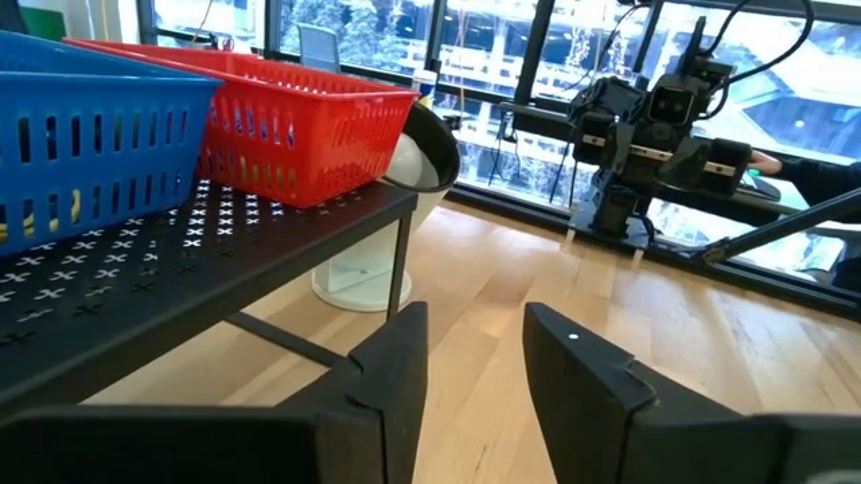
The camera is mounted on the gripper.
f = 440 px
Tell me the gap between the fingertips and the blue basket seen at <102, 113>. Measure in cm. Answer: About 14.2 cm.
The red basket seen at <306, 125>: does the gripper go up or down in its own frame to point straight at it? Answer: To aim directly at the red basket seen at <306, 125>, the end effector must shift, in its own frame, up.
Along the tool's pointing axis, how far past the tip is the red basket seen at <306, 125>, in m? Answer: About 0.099 m.
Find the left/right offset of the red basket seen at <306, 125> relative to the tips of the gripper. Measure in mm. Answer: For the red basket seen at <306, 125>: 66 mm left.
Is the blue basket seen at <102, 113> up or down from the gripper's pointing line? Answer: In the gripper frame, pointing straight at the blue basket seen at <102, 113> requires the gripper to move up.
